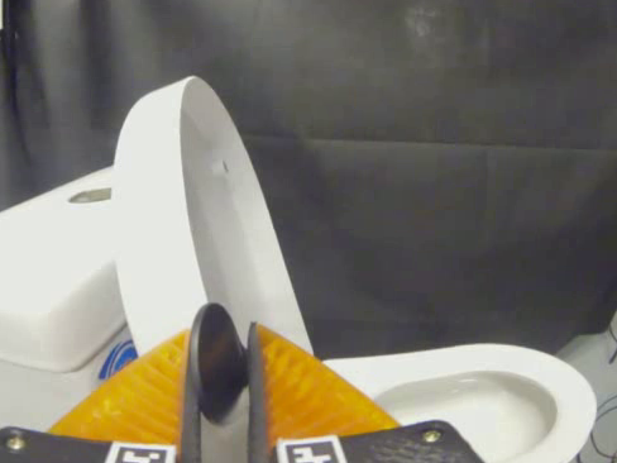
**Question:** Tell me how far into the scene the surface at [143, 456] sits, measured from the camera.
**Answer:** 7.1 centimetres or so.

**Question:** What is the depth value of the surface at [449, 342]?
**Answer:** Estimated at 82.3 centimetres.

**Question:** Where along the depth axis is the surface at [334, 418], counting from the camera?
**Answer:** About 9.7 centimetres.

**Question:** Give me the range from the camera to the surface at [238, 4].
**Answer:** 54.9 centimetres.

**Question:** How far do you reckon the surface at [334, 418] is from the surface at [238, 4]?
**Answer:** Roughly 65.3 centimetres.

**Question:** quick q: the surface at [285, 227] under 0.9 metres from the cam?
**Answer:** Yes.

